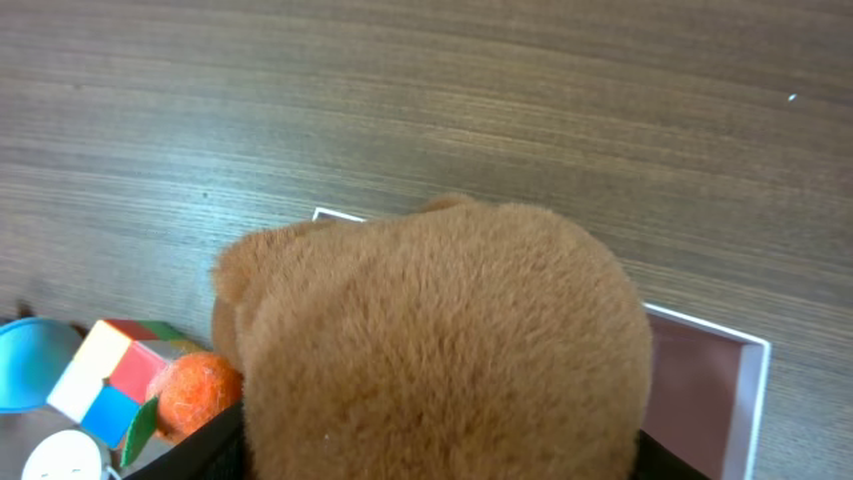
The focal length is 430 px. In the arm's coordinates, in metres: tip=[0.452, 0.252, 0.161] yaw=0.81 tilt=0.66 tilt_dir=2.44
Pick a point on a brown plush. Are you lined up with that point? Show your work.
Brown plush: pixel (433, 335)
Spot straight below the gripper: (421, 397)
Error right in the picture ≈ 0.004 m
Error up in the picture ≈ 0.013 m
Picture right, in the arm's axes = (cos(yaw), sin(yaw)) = (cos(0.81), sin(0.81)) = (0.689, 0.724)
Picture up, in the arm's axes = (-sin(yaw), cos(yaw)) = (-0.724, 0.689)
Move = error right * picture right + error up * picture up = 0.004 * (0.689, 0.724) + 0.013 * (-0.724, 0.689) = (-0.007, 0.012) m
Target = tip + move = (0.452, 0.252) + (-0.007, 0.012) = (0.445, 0.264) m
Distance to move = sqrt((-0.007)^2 + 0.012^2) = 0.014 m
Lined up (within 0.02 m)? 0.014 < 0.02, so yes
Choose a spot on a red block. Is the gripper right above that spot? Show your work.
Red block: pixel (140, 366)
Spot straight below the gripper: (421, 397)
Error right in the picture ≈ -0.155 m
Error up in the picture ≈ -0.001 m
Picture right, in the arm's axes = (cos(yaw), sin(yaw)) = (cos(0.81), sin(0.81)) = (0.689, 0.724)
Picture up, in the arm's axes = (-sin(yaw), cos(yaw)) = (-0.724, 0.689)
Move = error right * picture right + error up * picture up = -0.155 * (0.689, 0.724) + (-0.001) * (-0.724, 0.689) = (-0.106, -0.113) m
Target = tip + move = (0.452, 0.252) + (-0.106, -0.113) = (0.346, 0.139) m
Distance to move = sqrt((-0.106)^2 + (-0.113)^2) = 0.155 m
Lined up (within 0.02 m)? 0.155 >= 0.02, so no
